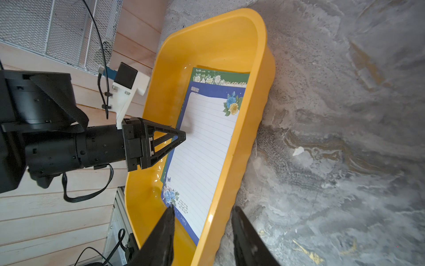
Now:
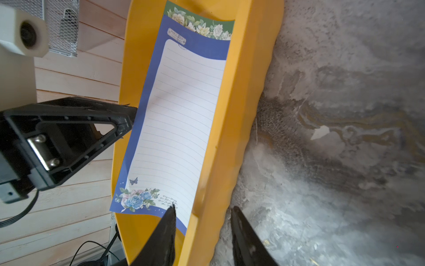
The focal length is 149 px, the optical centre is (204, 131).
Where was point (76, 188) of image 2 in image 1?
[80, 194]
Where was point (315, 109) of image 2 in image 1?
[295, 135]
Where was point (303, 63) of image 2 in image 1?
[287, 105]
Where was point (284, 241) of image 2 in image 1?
[274, 229]
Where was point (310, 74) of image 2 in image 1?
[292, 112]
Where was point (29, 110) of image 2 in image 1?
moved
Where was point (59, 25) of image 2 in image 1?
[95, 52]
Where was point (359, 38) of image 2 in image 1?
[319, 94]
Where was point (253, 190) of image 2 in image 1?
[252, 192]
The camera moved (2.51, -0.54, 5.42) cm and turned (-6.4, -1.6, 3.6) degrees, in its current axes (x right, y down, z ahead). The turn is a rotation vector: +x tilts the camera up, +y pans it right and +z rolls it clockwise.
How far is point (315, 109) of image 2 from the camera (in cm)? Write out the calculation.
Same point in image 1: (295, 135)
Lens distortion: small
With the camera's turn undone = (295, 135) rotated by (6.4, 1.6, -3.6) degrees = (301, 112)
Parallax in x = 301 - 315 = -14 px
Pixels from centre = 301 - 204 = 97 px
Depth = (focal length · move right - pixels from centre · move ahead) / parallax = (149 · 2.51 - 97 · 5.42) / (-14) = (373.99 - 525.74) / (-14) = -151.75 / (-14) = 10.8 cm
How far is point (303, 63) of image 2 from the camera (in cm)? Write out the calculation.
Same point in image 1: (287, 105)
Lens distortion: small, but non-square pixels can throw off triangulation
Estimated depth ≈ 11.8 cm
